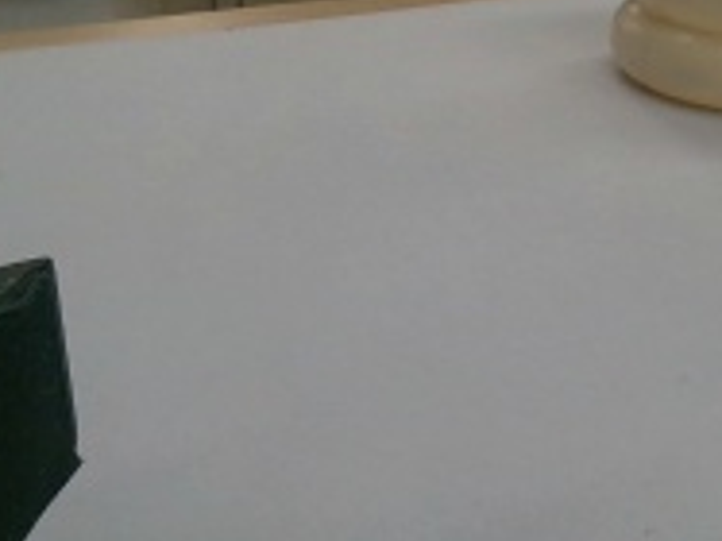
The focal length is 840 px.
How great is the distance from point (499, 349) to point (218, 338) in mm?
74

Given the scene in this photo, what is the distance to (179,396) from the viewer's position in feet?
0.668

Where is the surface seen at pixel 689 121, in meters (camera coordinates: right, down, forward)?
(0.139, -0.063, 0.349)

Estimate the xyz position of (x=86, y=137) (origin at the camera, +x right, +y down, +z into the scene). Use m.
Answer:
(-0.105, -0.051, 0.326)

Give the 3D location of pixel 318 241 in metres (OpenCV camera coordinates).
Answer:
(-0.013, -0.009, 0.265)

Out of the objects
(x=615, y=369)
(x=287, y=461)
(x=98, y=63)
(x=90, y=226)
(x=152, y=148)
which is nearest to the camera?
(x=287, y=461)

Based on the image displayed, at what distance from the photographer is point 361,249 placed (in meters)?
0.261

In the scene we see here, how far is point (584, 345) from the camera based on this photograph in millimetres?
222

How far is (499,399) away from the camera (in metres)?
0.204

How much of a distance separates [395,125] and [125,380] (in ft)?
0.569

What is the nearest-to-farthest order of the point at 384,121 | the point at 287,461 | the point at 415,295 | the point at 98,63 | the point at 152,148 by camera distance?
the point at 287,461 < the point at 415,295 < the point at 152,148 < the point at 384,121 < the point at 98,63

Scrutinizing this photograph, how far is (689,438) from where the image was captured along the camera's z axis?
0.193 metres

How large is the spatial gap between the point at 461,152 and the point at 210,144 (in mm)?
96

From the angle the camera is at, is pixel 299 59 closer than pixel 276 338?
No

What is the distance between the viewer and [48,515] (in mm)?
173

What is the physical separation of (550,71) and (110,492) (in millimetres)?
297

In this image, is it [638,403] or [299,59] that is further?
[299,59]

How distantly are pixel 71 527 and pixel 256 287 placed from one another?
0.091 meters

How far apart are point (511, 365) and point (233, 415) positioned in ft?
0.234

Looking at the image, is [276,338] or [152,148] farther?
[152,148]

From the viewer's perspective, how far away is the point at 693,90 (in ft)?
1.155

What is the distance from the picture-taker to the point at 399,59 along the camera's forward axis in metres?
0.408

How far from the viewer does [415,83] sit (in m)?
0.382
